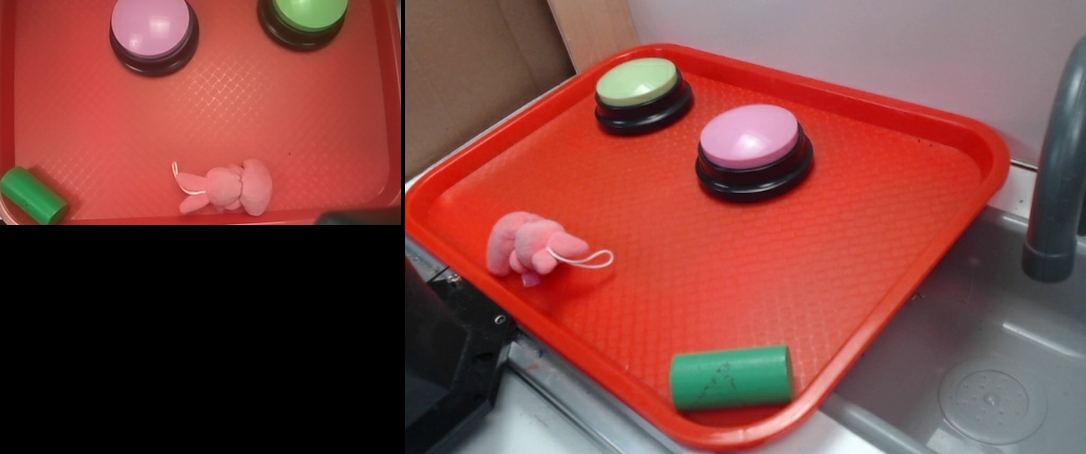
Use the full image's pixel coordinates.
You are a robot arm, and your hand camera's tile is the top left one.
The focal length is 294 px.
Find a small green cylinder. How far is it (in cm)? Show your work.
Pixel: (34, 198)
Edge pixels: (4, 173), (61, 219)
Size in pixels = sqrt((61 - 4)**2 + (219 - 173)**2) = 73 px
True size ~ 6.6 cm
Depth = focal length * true size / size in pixels = 294 * 6.6 / 73 = 26.6 cm
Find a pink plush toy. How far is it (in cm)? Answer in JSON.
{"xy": [231, 187], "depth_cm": 24.9}
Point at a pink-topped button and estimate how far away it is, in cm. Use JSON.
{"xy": [153, 26], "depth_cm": 25.2}
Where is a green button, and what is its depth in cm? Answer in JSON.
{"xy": [308, 2], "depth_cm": 25.2}
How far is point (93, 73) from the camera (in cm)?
28.9
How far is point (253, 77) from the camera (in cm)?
28.8
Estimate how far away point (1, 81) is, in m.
0.28
